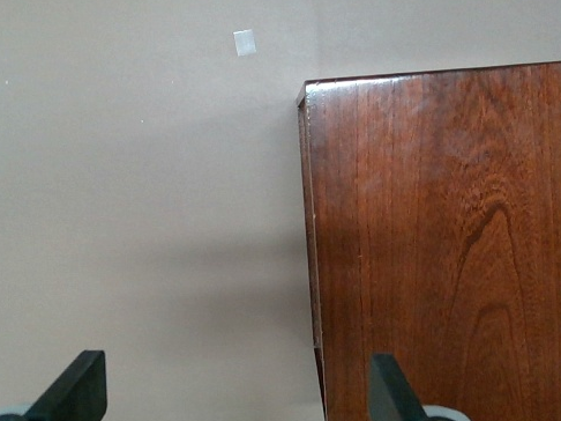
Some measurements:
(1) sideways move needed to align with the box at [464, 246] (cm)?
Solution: 17.8cm to the right or so.
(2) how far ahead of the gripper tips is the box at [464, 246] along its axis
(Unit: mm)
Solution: Looks like 216mm.
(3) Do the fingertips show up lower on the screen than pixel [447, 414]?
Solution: No.
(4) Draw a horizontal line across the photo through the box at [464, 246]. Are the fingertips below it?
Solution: Yes.
